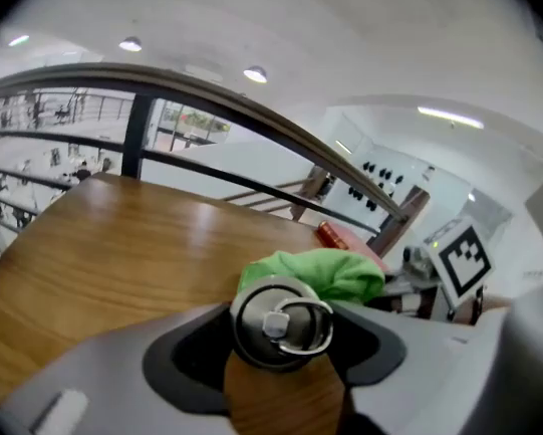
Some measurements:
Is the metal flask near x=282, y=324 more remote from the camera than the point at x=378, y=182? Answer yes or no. no
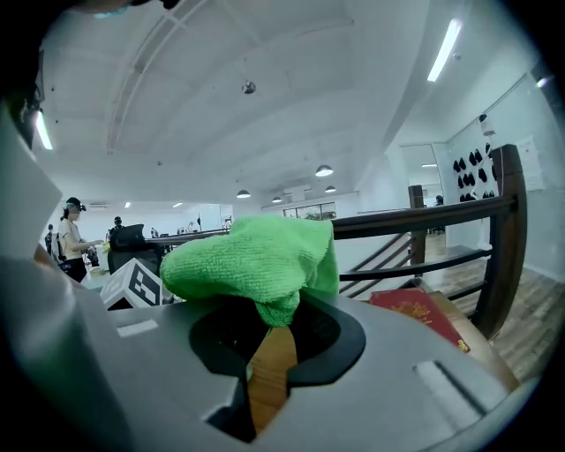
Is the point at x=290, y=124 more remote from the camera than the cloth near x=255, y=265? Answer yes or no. yes
